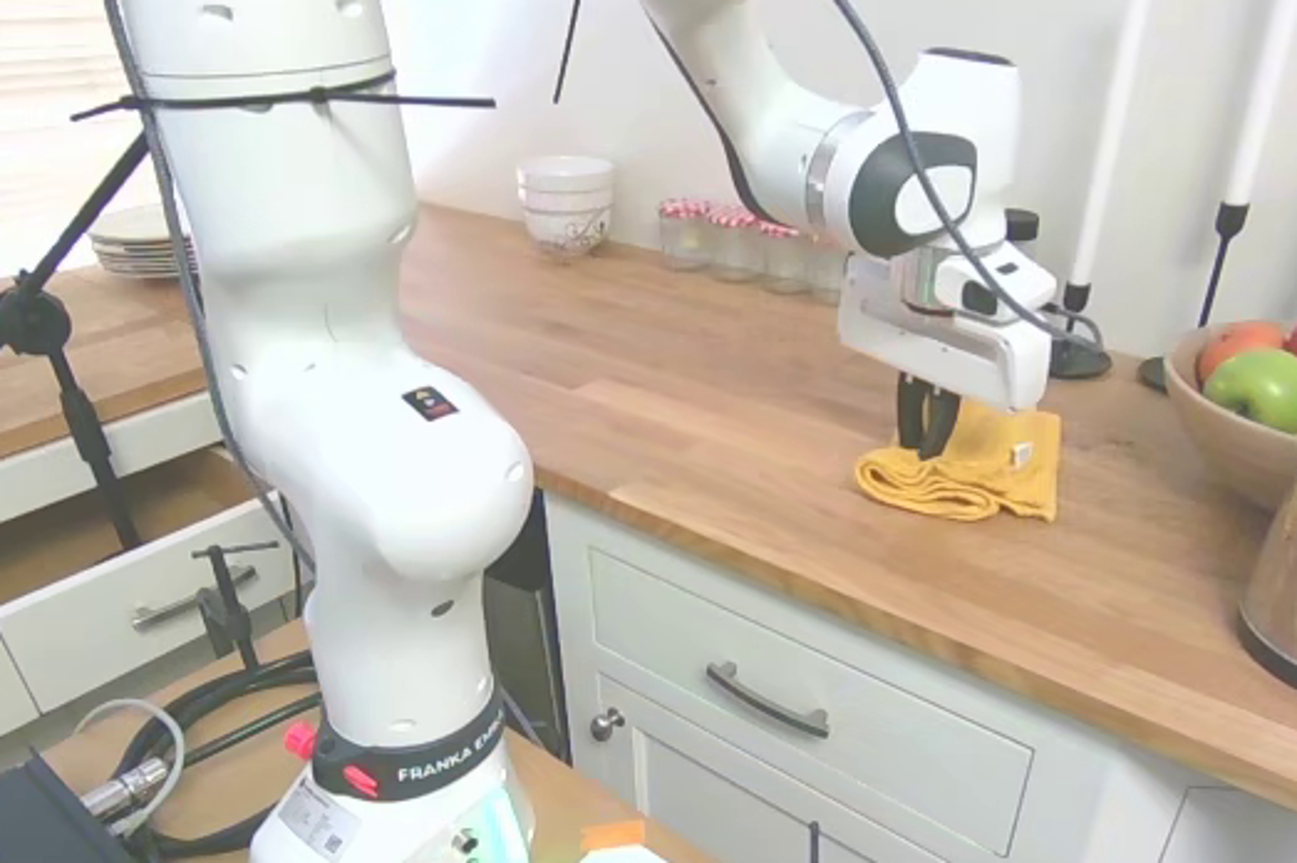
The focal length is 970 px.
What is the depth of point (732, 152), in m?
0.736
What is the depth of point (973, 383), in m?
0.787
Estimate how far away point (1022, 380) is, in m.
0.748
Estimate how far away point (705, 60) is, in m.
0.657
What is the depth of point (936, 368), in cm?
81.1
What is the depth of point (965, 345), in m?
0.782
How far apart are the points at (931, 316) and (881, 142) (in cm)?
17.3
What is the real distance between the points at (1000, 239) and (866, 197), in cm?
15.4
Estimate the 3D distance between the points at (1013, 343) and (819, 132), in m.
0.213
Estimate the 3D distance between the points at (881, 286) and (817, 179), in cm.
16.7
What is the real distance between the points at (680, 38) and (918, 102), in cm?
17.0
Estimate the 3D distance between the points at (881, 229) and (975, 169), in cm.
8.3
